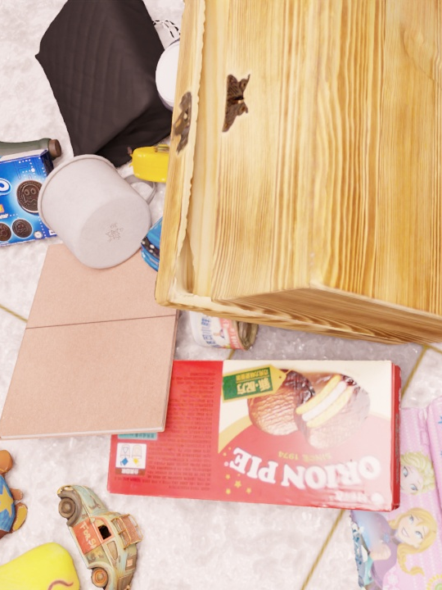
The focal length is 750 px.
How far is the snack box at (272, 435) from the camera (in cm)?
61.7
